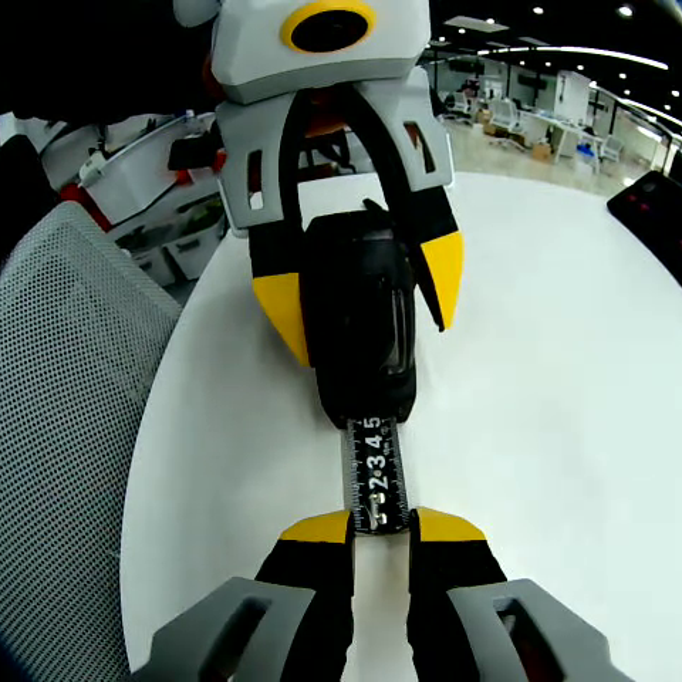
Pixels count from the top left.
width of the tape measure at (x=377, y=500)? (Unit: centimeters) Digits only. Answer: 2.4
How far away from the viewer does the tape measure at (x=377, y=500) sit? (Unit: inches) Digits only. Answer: 4.6
